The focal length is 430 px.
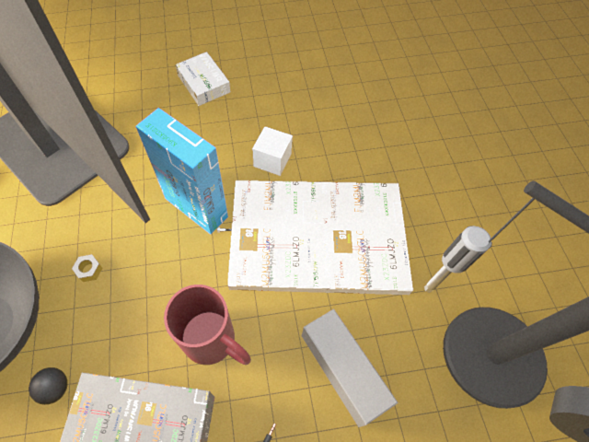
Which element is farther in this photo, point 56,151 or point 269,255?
point 56,151

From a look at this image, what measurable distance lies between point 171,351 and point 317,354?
190 millimetres

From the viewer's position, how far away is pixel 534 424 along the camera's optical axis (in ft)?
1.765

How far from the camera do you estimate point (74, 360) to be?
0.538m

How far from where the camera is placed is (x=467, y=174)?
0.707 meters

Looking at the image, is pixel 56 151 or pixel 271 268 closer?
pixel 271 268

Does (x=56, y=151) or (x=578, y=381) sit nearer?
(x=578, y=381)

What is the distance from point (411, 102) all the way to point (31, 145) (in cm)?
65.2

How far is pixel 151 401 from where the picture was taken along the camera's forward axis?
47.0 cm

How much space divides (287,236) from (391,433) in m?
0.279

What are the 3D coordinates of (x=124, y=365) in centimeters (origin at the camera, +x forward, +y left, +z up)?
(53.9, 21.9, -18.6)

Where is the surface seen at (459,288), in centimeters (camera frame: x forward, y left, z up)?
(61.5, -22.6, -9.3)

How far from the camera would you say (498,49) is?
33.42 inches

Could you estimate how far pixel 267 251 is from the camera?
23.83 inches

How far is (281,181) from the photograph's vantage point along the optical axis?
2.172 feet

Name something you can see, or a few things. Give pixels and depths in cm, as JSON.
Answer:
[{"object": "box", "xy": [185, 168], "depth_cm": 50.2}, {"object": "book", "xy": [318, 238], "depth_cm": 61.9}]

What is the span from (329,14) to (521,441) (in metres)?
0.788

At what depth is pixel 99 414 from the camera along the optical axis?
460 mm
